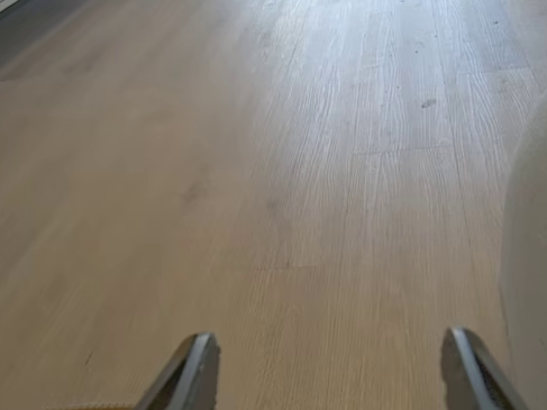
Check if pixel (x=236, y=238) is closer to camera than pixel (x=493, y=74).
Yes.
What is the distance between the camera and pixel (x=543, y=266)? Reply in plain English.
The camera is 34.4cm from pixel (x=543, y=266).
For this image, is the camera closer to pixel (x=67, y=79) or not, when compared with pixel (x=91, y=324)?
No.
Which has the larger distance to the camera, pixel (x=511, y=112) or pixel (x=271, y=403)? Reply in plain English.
Pixel (x=511, y=112) sits farther back.
